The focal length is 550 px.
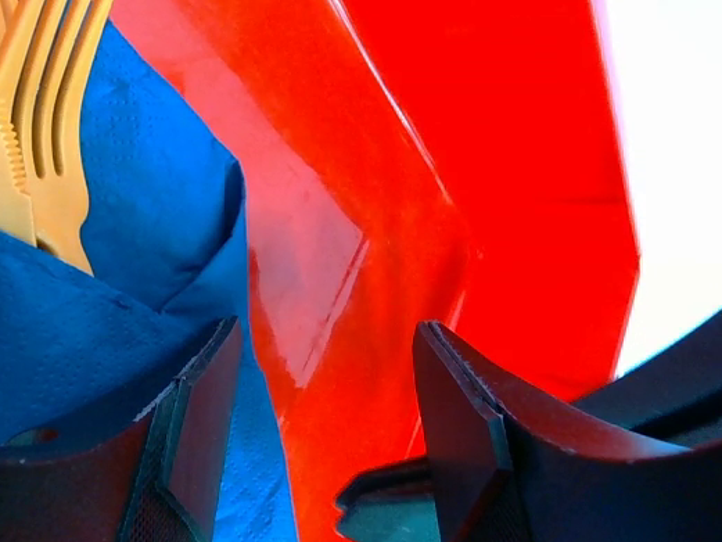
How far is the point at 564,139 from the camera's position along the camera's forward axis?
19.4 cm

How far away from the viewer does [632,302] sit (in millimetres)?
246

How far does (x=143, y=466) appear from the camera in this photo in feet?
0.242

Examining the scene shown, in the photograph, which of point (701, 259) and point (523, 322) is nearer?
point (523, 322)

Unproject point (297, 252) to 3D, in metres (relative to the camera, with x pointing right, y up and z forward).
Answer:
(-0.021, 0.006, 0.178)

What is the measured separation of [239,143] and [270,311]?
53 millimetres

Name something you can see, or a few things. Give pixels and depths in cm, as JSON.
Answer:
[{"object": "fork", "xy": [51, 94], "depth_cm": 9.6}, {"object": "napkin", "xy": [128, 275], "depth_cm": 12.1}]

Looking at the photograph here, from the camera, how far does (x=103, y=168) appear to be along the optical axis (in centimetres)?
11.3

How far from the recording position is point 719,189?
65.5 cm

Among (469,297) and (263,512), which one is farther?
(469,297)

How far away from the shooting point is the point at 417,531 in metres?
0.137

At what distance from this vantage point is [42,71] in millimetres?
94

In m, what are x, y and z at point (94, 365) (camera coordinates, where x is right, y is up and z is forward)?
(-0.053, -0.019, 0.106)

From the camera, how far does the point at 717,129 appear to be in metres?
0.640

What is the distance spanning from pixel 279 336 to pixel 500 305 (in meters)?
0.132

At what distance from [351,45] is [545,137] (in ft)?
0.250

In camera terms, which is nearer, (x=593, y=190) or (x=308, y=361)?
(x=308, y=361)

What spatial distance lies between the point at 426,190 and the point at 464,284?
6.3 cm
